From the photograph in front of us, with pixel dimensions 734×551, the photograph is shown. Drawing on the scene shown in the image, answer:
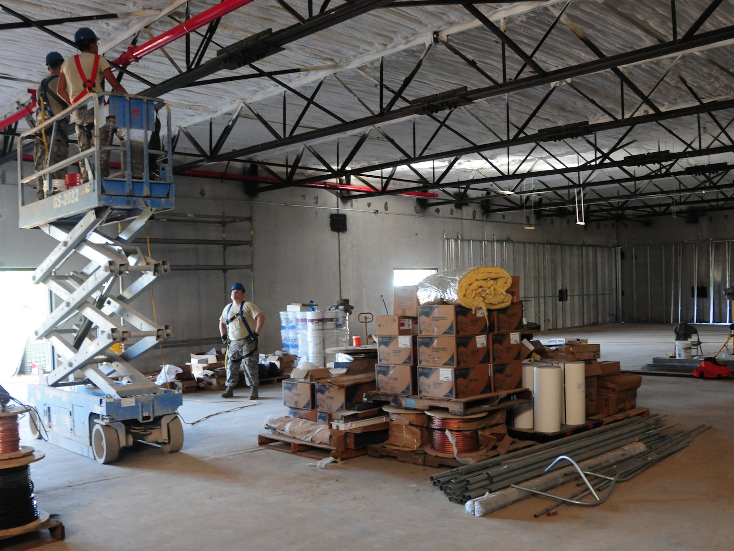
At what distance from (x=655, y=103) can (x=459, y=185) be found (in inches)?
206

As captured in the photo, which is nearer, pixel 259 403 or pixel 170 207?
pixel 170 207

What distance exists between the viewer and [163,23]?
7.90 metres

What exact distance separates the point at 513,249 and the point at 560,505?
66.7 feet

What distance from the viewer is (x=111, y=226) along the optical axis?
1360 cm

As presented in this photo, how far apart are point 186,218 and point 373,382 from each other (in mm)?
8299

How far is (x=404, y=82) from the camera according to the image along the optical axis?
9511 millimetres

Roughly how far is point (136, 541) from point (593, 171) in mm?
15063

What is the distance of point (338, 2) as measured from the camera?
7.67 metres

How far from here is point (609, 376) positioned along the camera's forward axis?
29.2 ft

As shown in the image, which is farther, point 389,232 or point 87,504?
point 389,232

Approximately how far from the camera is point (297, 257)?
1755 cm

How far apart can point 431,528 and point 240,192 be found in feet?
40.9

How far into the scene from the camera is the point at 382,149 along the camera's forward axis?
15846 mm

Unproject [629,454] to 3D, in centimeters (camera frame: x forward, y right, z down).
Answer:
(696, 279, 191)

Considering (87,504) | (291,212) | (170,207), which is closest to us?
(87,504)

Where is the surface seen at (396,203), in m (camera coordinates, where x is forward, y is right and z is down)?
(20.71, 0.91, -2.28)

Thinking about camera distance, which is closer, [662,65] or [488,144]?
[662,65]

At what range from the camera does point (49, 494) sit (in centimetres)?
626

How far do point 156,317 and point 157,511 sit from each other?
9.27 metres

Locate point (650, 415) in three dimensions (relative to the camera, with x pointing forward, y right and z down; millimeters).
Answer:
(9254, 3986, 1981)

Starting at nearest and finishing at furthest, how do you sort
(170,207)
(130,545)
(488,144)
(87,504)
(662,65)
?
(130,545)
(87,504)
(170,207)
(662,65)
(488,144)

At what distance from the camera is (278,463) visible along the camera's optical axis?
724cm
